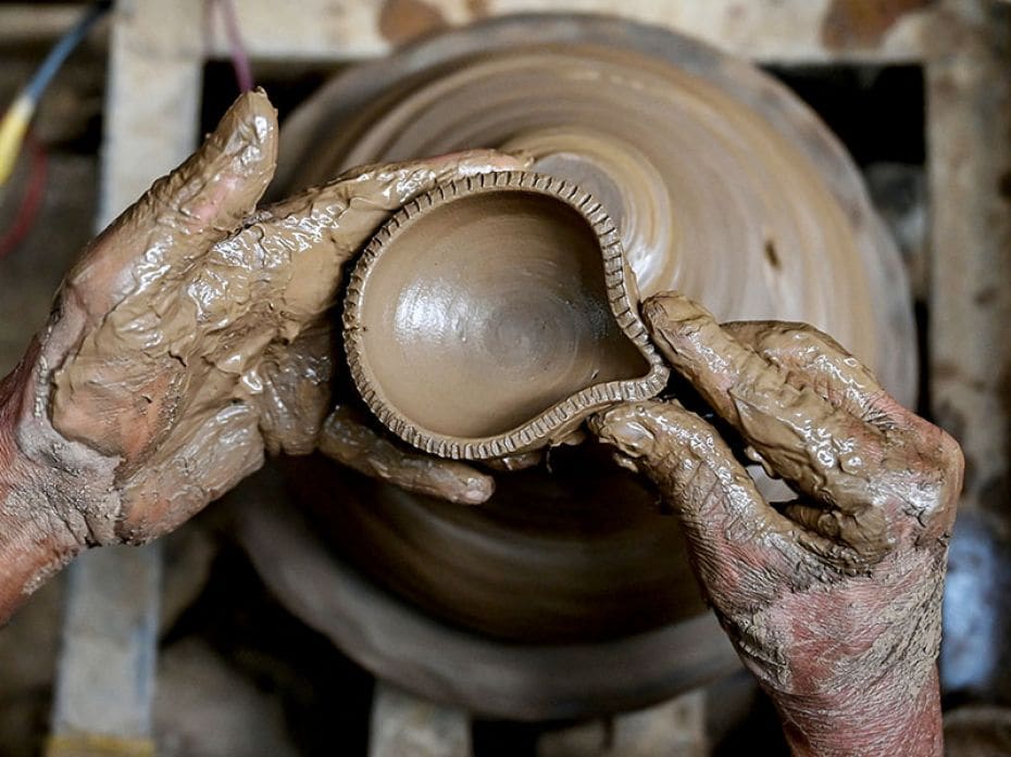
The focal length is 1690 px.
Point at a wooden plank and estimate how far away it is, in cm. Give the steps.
Position in the image: (415, 727)
Edge pixels: (372, 716), (470, 740)
Size in the image = √((470 - 372)² + (740 - 716)²) = 101 px
Physical size ≈ 4.4 cm
Distance = focal length × physical size / size in the image = 1690 × 4.4 / 101 = 73.6 cm
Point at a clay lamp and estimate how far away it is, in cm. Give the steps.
Position in the image: (496, 317)
Edge pixels: (346, 341), (637, 295)
Size in the image = √((637 - 346)² + (341 - 295)²) = 295 px
Physical size ≈ 9.3 cm
Distance = focal length × physical size / size in the image = 1690 × 9.3 / 295 = 53.3 cm
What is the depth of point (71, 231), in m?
0.98
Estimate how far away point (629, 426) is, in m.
0.50
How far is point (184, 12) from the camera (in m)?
0.81
